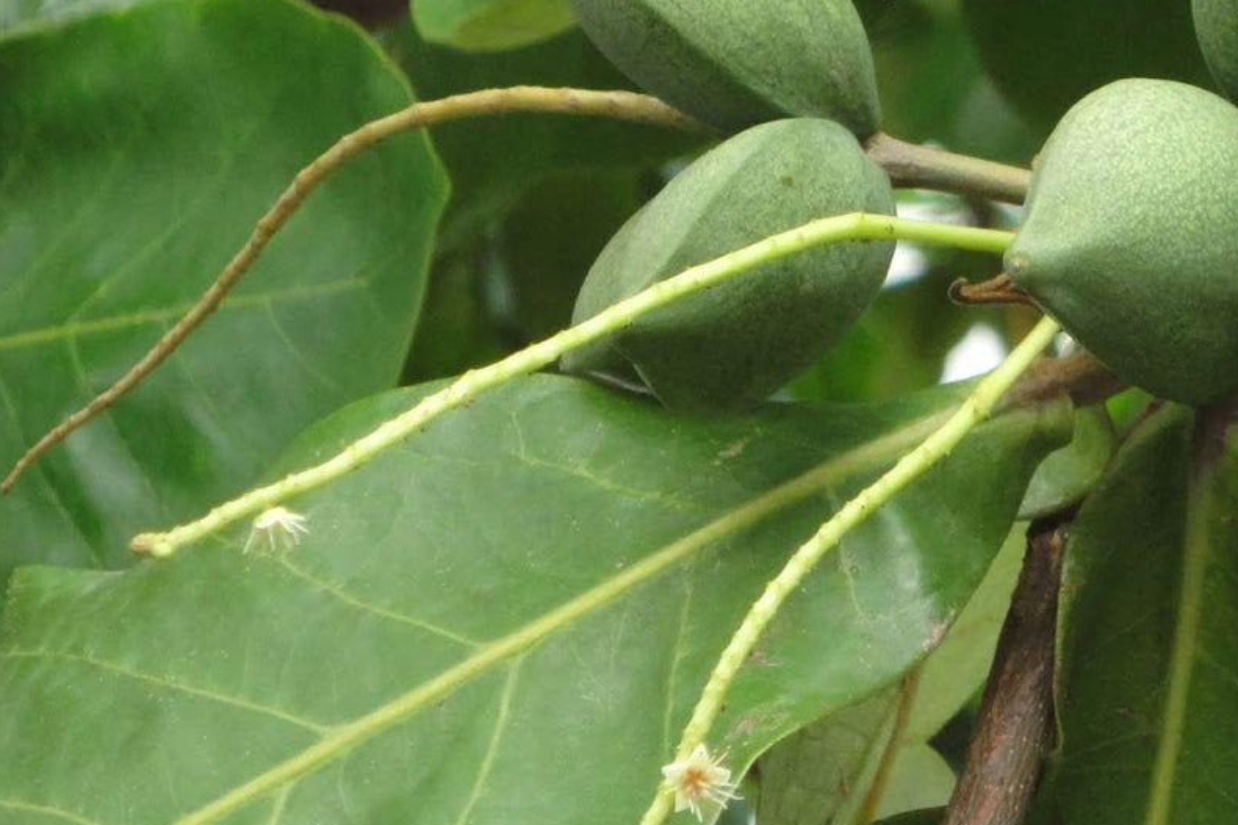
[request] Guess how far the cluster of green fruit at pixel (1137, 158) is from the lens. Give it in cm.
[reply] It's 45.7 centimetres away.
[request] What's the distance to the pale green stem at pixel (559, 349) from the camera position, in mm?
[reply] Approximately 446 millimetres.
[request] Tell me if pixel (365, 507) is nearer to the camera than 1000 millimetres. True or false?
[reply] true
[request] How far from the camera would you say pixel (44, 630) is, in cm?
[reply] Roughly 53.0 centimetres.
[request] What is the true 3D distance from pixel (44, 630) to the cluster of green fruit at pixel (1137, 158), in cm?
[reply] Close to 20.0 centimetres.
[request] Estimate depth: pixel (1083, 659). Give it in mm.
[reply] Roughly 537 millimetres.
